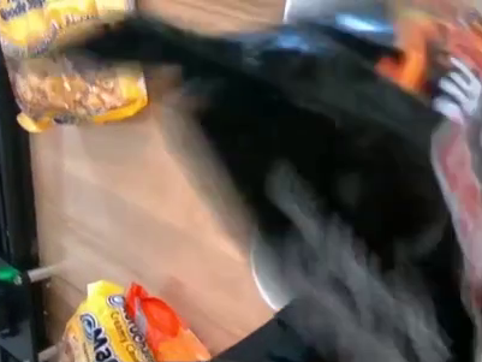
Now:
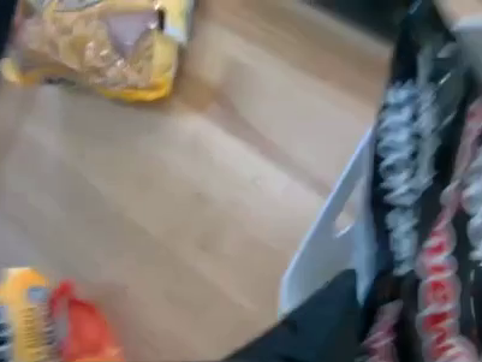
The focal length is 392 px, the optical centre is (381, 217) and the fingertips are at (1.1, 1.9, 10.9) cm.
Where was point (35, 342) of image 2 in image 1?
[125, 337]
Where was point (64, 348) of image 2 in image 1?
[147, 337]
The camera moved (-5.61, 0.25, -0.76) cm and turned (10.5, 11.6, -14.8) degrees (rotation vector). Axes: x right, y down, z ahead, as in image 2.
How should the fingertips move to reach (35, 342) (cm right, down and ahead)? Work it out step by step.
Match in image 1: (125, 337)
Lens distortion: small
Without the rotation = (125, 337) rotated by (-10.5, -11.6, 14.8) degrees = (-73, 350)
Parallax in x = -73 − 35 = -108 px
Pixels from centre = -73 − 381 = -454 px
Depth = (focal length × move right − pixels from centre × move ahead) / parallax = (392 × (-5.61) − (-454) × (-0.76)) / (-108) = (-2199.12 − 345.04) / (-108) = -2544.16 / (-108) = 23.6 cm
Right of the camera ≈ -21.1 cm
Down from the camera ≈ 7.6 cm
From the fingertips = (right, down, depth) − fingertips = (-21.1, 7.6, 23.6) − (1.1, 1.9, 10.9) = (-22.2, 5.7, 12.7) cm
If I closed now, would that point be between the fingertips? no
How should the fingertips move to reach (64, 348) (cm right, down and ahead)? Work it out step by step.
Match in image 1: (147, 337)
Lens distortion: small
Without the rotation = (147, 337) rotated by (-10.5, -11.6, 14.8) degrees = (-41, 356)
Parallax in x = -41 − 64 = -105 px
Pixels from centre = -41 − 381 = -422 px
Depth = (focal length × move right − pixels from centre × move ahead) / parallax = (392 × (-5.61) − (-422) × (-0.76)) / (-105) = (-2199.12 − 320.72) / (-105) = -2519.84 / (-105) = 24.0 cm
Right of the camera ≈ -19.7 cm
Down from the camera ≈ 8.1 cm
From the fingertips = (right, down, depth) − fingertips = (-19.7, 8.1, 24.0) − (1.1, 1.9, 10.9) = (-20.8, 6.2, 13.1) cm
If I closed now, would that point be between the fingertips? no
